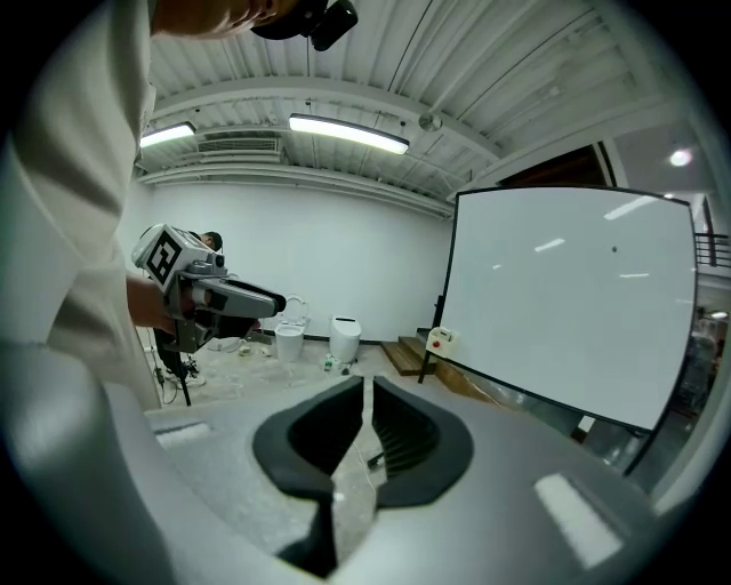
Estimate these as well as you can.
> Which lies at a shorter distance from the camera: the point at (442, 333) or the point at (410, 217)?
The point at (442, 333)
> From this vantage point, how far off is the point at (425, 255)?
Roughly 10.0 ft
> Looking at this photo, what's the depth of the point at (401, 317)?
Roughly 10.1 ft
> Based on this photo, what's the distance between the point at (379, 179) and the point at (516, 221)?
Roughly 7.9 ft
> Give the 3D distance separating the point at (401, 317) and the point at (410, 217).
Roughly 5.9 ft
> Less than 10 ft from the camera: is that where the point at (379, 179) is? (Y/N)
Y
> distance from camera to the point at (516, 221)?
Roughly 1.9 ft
